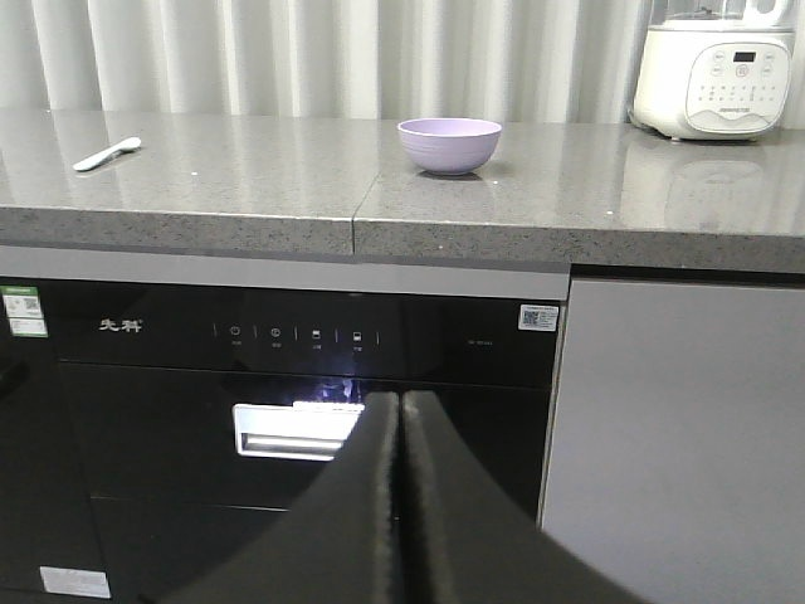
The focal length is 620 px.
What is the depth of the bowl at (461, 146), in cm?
78.4
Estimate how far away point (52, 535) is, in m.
0.89
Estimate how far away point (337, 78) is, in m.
1.25
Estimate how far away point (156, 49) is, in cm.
127.0
